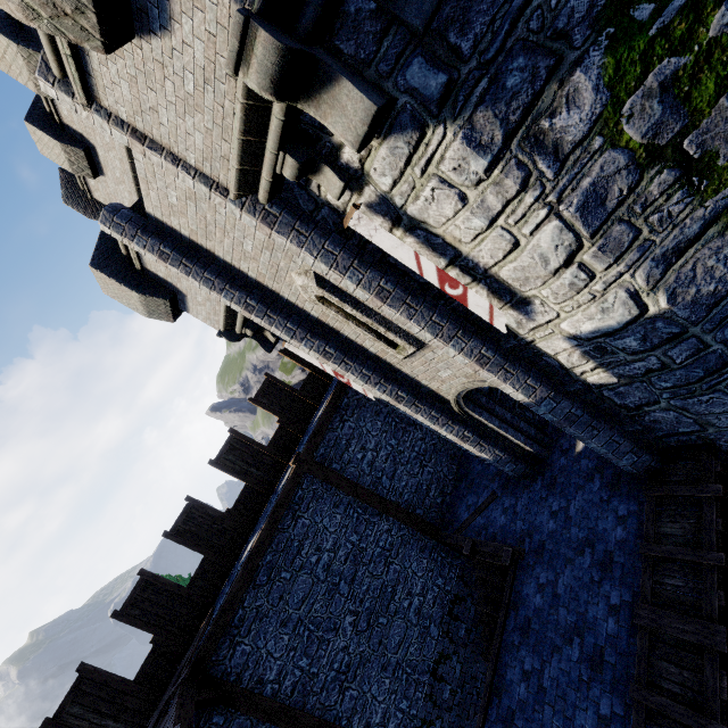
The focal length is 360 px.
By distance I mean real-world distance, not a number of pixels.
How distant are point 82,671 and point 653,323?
42.4ft

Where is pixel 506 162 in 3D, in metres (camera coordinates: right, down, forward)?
(1.58, -2.24, 4.04)

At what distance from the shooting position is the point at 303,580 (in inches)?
372

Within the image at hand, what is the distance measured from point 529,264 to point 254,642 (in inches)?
396

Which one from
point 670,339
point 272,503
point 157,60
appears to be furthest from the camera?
point 272,503

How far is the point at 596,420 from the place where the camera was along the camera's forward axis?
6.29 meters

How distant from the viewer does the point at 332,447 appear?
1077 cm

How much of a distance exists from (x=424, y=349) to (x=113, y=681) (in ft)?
33.6

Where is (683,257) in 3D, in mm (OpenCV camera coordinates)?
(3821, -1274, 4359)

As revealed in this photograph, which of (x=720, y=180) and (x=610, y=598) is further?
(x=610, y=598)

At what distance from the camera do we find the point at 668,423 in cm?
612

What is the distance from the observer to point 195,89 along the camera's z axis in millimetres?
4027

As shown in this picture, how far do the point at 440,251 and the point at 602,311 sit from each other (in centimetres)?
226

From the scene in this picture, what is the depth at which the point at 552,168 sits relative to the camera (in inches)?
159

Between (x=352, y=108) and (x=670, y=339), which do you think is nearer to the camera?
(x=352, y=108)

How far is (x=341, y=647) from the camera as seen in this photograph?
9.32m

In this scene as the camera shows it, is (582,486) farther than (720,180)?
Yes

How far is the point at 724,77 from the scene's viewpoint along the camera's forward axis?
3.73m

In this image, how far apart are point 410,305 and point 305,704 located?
9765 millimetres

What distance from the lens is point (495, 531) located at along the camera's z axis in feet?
30.3

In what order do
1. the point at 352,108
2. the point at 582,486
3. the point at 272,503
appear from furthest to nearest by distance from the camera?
the point at 272,503
the point at 582,486
the point at 352,108

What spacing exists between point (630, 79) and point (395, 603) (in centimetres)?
1167

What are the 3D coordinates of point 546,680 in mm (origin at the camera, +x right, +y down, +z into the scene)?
(3180, 5518, 6340)
